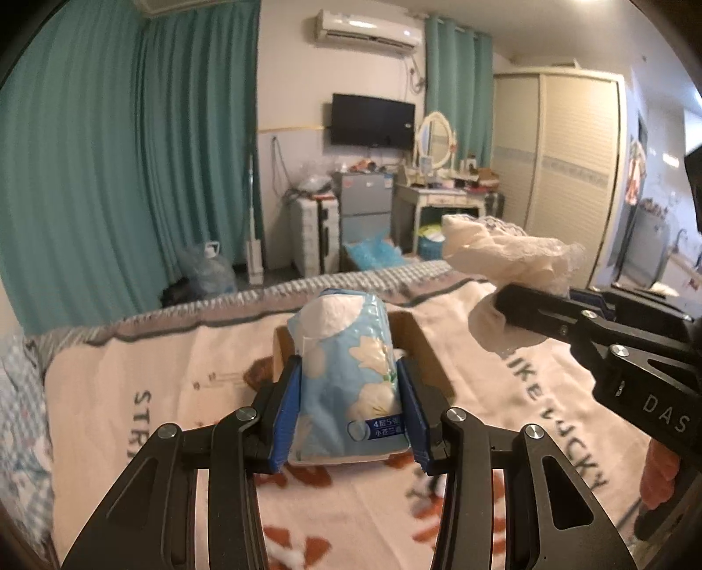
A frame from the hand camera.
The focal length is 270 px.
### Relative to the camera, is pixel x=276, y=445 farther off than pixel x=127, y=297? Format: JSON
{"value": false}

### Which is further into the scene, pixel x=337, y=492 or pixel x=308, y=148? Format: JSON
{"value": "pixel x=308, y=148"}

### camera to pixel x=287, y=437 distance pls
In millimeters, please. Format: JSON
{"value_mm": 81}

